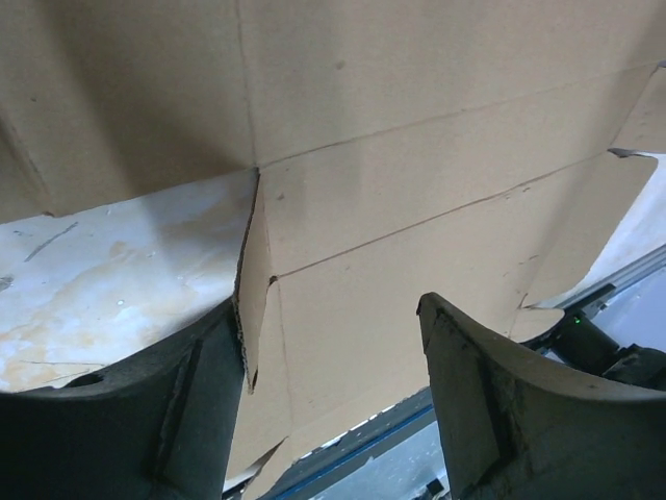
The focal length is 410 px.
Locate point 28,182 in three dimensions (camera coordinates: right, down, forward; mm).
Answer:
(-85, -19, 110)

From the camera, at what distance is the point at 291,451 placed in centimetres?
33.3

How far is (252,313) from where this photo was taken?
0.155 metres

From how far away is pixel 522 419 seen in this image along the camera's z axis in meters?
0.069

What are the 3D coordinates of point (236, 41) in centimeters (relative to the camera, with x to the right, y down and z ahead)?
(-2.9, -5.9, 11.4)

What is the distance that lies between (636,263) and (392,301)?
495mm

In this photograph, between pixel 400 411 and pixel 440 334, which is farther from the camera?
pixel 400 411

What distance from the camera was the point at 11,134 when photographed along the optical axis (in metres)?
0.101

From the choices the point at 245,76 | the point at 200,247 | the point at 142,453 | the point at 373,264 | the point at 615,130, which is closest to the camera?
the point at 142,453

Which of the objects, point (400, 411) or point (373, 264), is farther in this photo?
point (400, 411)

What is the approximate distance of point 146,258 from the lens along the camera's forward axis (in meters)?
0.145

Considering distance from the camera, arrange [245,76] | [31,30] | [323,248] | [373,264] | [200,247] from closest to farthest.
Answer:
1. [31,30]
2. [245,76]
3. [200,247]
4. [323,248]
5. [373,264]

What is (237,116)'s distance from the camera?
12.8 centimetres

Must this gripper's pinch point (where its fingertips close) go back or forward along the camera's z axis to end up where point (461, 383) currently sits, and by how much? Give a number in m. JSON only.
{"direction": "back", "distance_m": 0.047}

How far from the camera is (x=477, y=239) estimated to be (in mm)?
265

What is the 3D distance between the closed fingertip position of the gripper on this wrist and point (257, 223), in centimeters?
4.4

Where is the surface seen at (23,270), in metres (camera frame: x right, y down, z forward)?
(-0.098, 0.006, 0.125)

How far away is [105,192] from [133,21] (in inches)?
1.94

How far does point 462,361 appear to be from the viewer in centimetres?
10.1

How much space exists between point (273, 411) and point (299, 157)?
7.43 inches

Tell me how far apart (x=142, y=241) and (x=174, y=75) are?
0.058m

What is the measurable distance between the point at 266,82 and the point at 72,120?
0.055 meters

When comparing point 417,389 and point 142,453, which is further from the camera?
point 417,389

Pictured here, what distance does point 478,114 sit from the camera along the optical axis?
18.7 centimetres

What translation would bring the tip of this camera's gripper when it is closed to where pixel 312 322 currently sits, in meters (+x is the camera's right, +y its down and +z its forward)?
(-0.015, 0.021, 0.078)

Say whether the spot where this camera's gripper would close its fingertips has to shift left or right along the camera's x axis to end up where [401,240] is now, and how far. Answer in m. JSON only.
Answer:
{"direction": "right", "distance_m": 0.033}

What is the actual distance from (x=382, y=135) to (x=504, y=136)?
0.081 meters
